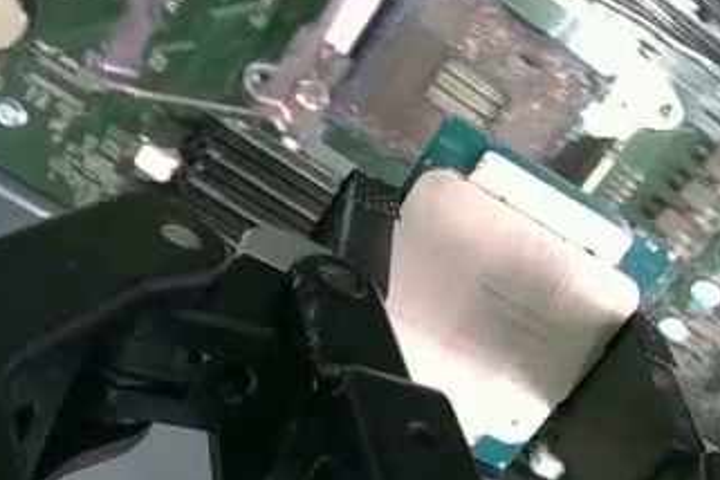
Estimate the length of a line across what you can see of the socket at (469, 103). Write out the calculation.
True size ≈ 5.8 cm
Opposite edges: (373, 31), (545, 161)
Apparent size = √((545 − 373)² + (161 − 31)²) = 216 px
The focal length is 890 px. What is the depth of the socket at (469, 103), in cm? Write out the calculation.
Depth = focal length × true size ÷ apparent size = 890 × 5.8 ÷ 216 = 23.9 cm
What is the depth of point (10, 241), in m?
0.091
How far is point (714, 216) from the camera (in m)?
0.260
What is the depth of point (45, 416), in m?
0.093
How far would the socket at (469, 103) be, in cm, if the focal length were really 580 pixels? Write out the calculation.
Depth = focal length × true size ÷ apparent size = 580 × 5.8 ÷ 216 = 15.6 cm
